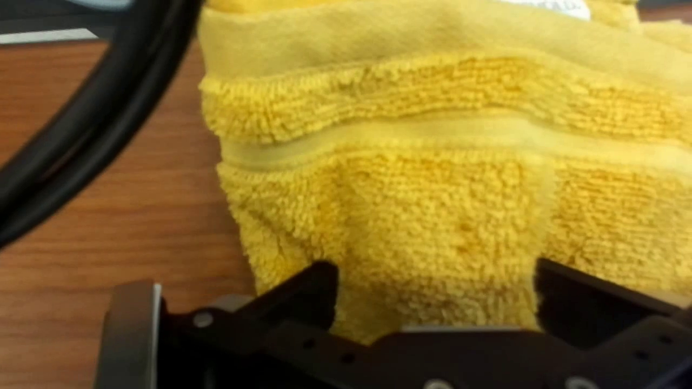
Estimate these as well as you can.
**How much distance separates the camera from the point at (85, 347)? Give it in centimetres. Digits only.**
16.8

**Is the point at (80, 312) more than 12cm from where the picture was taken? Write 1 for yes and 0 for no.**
1

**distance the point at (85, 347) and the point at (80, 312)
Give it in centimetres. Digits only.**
1.5

